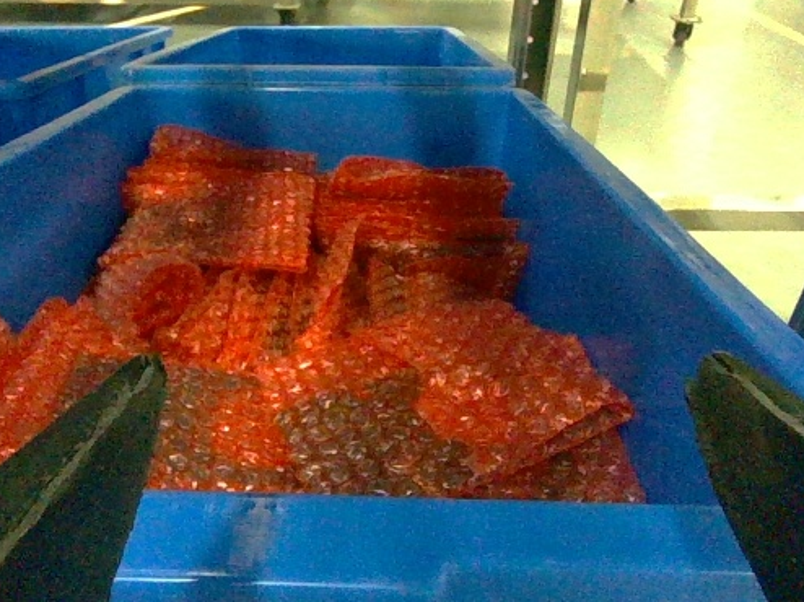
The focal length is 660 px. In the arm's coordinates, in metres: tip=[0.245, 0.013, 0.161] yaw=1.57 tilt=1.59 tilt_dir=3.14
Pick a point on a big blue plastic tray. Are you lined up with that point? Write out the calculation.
Big blue plastic tray: pixel (451, 545)
Spot straight below the gripper: (407, 576)
Offset right in the image ≈ 0.009 m
Offset up in the image ≈ 0.006 m
Image right, in the arm's axes = (cos(yaw), sin(yaw)) = (cos(1.57), sin(1.57)) = (0.001, 1.000)
Image up, in the arm's axes = (-sin(yaw), cos(yaw)) = (-1.000, 0.001)
Move = offset right × image right + offset up × image up = 0.009 × (0.001, 1.000) + 0.006 × (-1.000, 0.001) = (-0.006, 0.009) m
New position = tip + move = (0.245, 0.013) + (-0.006, 0.009) = (0.239, 0.022) m
Distance to move = √((-0.006)² + 0.009²) = 0.011 m
Lined up (within 0.02 m)? 0.011 < 0.02, so yes
